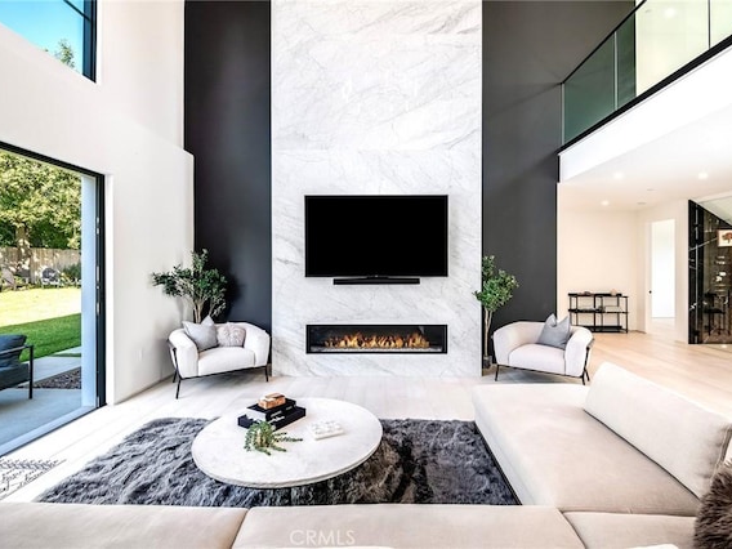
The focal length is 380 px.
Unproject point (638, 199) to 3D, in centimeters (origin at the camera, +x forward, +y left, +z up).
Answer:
(661, -490, 135)

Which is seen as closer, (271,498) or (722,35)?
(271,498)

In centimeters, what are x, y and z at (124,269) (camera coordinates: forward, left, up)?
(399, 249, 4)

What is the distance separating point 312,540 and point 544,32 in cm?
635

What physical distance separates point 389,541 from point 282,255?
157 inches

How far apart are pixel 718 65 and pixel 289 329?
15.9ft

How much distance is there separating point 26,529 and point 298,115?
4.62 meters

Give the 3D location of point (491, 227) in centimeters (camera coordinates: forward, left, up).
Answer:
(517, -174, 65)

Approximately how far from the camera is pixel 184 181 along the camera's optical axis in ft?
16.8

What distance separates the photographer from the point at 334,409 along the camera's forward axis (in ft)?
8.67

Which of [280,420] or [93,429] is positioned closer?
[280,420]

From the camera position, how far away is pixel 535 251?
5.13 metres

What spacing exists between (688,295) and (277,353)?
7134 mm

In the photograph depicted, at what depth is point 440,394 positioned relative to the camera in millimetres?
4055

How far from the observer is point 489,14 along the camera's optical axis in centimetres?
516

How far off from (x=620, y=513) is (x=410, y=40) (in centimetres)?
520

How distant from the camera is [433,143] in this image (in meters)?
4.86

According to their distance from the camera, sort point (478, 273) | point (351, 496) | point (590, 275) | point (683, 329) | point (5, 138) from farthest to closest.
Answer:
1. point (590, 275)
2. point (683, 329)
3. point (478, 273)
4. point (5, 138)
5. point (351, 496)

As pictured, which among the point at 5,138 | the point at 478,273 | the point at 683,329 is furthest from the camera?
the point at 683,329

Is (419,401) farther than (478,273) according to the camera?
No

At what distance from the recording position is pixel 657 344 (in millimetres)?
6461

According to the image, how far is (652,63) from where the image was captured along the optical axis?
4009 millimetres

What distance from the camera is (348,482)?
2309 millimetres
